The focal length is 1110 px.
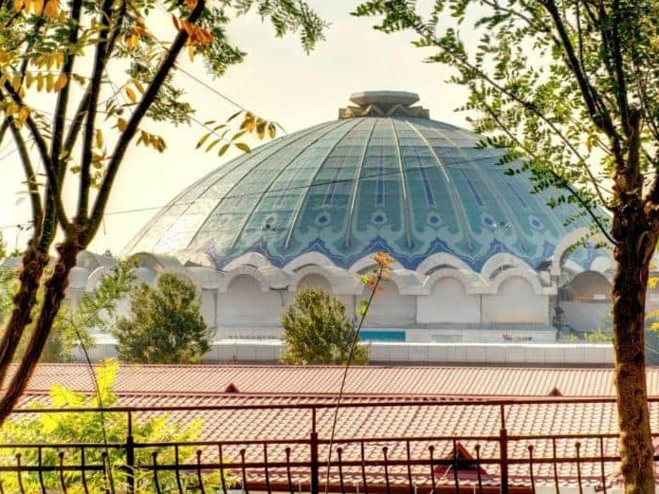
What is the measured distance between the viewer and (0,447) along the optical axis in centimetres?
682

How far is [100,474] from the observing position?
7.90 m

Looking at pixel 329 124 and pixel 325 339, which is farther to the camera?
pixel 329 124

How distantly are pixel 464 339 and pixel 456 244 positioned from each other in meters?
5.26

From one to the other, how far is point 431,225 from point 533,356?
16621 mm

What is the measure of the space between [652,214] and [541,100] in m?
0.77

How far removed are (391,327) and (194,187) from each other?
53.3ft

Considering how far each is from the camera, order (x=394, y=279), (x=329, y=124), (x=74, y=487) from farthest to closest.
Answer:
1. (x=329, y=124)
2. (x=394, y=279)
3. (x=74, y=487)

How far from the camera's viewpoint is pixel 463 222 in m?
54.0

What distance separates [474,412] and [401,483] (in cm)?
354

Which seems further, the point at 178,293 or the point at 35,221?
the point at 178,293

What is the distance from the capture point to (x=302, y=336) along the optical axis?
35.1 m

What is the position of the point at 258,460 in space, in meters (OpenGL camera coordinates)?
(-0.94, -2.82, -14.71)

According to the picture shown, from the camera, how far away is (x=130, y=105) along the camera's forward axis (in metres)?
4.44

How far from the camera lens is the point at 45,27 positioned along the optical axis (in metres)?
4.59

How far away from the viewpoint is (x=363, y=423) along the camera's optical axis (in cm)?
1735

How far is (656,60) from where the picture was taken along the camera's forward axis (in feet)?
15.8

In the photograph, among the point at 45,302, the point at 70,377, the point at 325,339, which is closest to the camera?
the point at 45,302

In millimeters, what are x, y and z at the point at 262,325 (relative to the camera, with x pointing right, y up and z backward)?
(-3176, -3715, -52380)

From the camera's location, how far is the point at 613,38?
4582 millimetres

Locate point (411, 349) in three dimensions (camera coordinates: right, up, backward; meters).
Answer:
(2.85, -3.53, -38.17)

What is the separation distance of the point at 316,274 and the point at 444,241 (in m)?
6.54

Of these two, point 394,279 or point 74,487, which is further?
point 394,279
